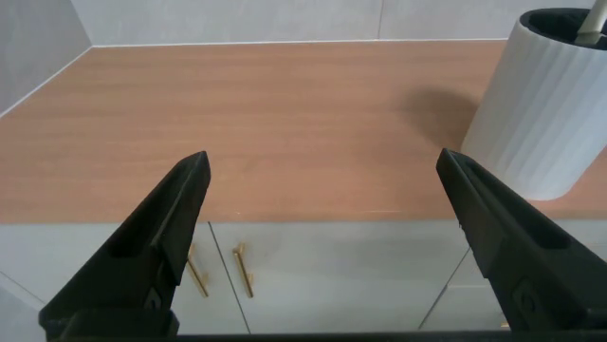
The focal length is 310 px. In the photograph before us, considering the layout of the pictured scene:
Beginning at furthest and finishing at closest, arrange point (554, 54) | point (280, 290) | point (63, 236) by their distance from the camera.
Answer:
point (280, 290)
point (63, 236)
point (554, 54)

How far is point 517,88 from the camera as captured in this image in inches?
14.24

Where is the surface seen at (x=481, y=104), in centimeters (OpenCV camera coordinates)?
(25.0, -9.6, 43.2)

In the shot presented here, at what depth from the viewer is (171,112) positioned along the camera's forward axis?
0.601m

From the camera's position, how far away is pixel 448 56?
79.2 cm

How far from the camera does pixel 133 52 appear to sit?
830mm

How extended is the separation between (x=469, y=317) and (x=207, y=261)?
25.89 inches

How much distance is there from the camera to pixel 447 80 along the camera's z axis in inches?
27.43

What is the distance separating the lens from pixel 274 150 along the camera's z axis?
0.511 m

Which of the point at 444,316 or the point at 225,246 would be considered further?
the point at 444,316

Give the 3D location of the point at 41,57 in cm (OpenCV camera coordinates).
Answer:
(-61.5, -26.8, 70.7)

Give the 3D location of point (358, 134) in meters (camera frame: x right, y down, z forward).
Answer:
(0.094, -0.068, 0.543)

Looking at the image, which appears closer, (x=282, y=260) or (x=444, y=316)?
(x=282, y=260)

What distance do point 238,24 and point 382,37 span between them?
40.1 centimetres

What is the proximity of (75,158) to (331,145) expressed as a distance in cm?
42.7

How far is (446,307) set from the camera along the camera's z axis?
0.693 metres

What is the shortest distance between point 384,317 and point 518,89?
58.1 cm

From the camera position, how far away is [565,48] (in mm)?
308

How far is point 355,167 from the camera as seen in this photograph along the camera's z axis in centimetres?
47.8

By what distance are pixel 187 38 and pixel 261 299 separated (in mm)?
716

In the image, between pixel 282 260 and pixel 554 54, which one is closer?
pixel 554 54

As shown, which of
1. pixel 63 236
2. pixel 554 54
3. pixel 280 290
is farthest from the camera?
pixel 280 290

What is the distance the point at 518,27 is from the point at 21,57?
920 mm
